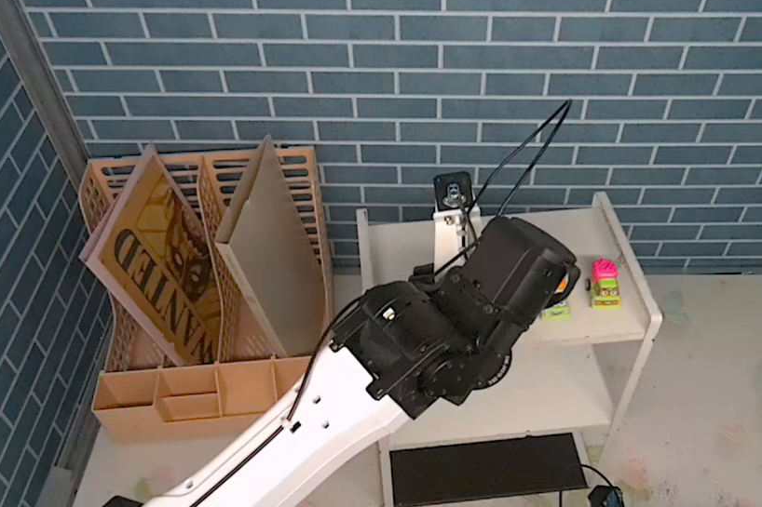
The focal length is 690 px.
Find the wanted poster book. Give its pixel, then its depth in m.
(153, 246), 0.945 m
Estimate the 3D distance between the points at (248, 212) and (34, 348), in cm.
38.1
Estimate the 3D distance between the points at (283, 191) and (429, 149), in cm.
23.6
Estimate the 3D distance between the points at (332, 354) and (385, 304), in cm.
4.9
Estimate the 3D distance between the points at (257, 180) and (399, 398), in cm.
58.0
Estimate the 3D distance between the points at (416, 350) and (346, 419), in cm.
6.3
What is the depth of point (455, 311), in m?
0.49
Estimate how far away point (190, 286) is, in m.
1.03
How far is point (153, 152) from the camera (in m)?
0.98
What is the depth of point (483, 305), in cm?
47.5
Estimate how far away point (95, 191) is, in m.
1.01
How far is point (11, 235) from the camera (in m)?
0.93
